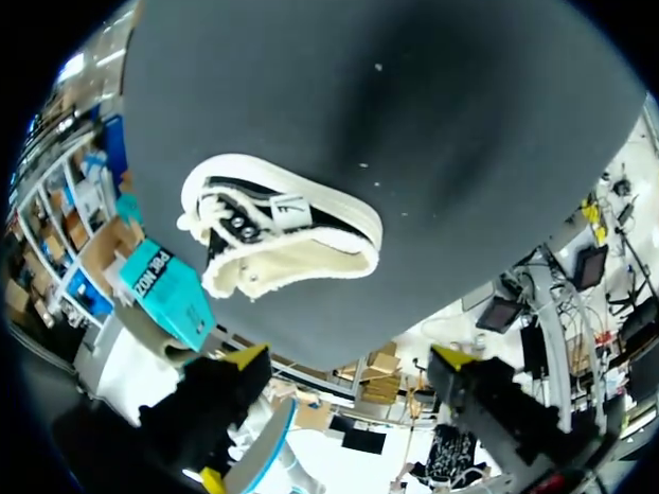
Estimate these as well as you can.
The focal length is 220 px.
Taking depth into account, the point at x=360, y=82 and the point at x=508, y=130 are 133 mm apart.
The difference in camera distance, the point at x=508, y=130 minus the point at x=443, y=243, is -103 mm.
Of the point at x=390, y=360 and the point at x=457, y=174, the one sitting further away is the point at x=390, y=360.
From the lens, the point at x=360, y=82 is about 148 mm away.
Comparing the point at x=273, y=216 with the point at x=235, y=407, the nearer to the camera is the point at x=235, y=407.
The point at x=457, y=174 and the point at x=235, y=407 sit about 227 mm from each other.
